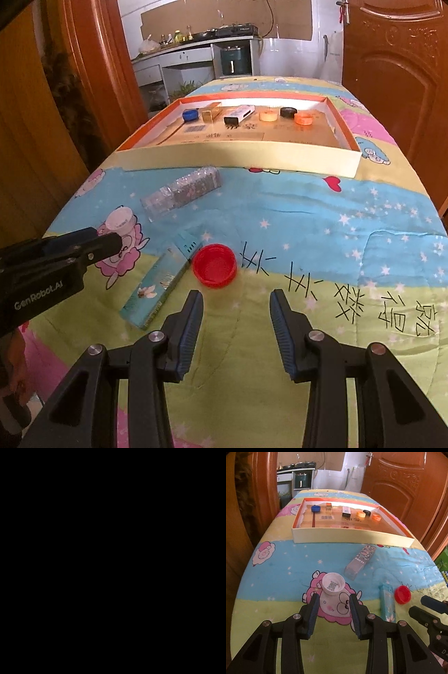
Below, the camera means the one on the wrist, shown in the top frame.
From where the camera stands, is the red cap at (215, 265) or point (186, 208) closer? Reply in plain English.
Of the two, the red cap at (215, 265) and point (186, 208), the one nearest the camera is the red cap at (215, 265).
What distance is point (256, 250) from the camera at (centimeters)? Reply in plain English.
Point (256, 250) is at a depth of 15.6 cm.
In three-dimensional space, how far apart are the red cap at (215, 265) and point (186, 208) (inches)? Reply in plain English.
The straight-line distance between the red cap at (215, 265) and point (186, 208) is 2.8 in.
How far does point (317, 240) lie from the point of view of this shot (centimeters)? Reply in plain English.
The estimated depth of point (317, 240) from the camera is 15.3 cm.
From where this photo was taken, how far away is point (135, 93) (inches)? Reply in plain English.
Point (135, 93) has a depth from the camera of 14.8 in.
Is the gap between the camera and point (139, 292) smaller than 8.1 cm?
no
